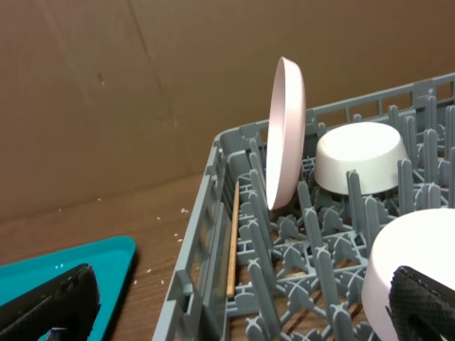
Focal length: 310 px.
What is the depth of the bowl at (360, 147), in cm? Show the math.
Actual span ≈ 10.0 cm
Edges: (316, 158), (406, 158)
Span in the image = 406 - 316 = 90 px
Distance = focal length * actual span / span in the image = 310 * 10.0 / 90 = 34.4 cm
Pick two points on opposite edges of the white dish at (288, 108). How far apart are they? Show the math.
Actual span ≈ 15.5 cm
Edges: (280, 206), (292, 62)
Span in the image = sqrt((292 - 280)^2 + (206 - 62)^2) = 144 px
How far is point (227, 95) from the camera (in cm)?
58.2
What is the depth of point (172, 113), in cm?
59.6
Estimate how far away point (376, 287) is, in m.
0.201
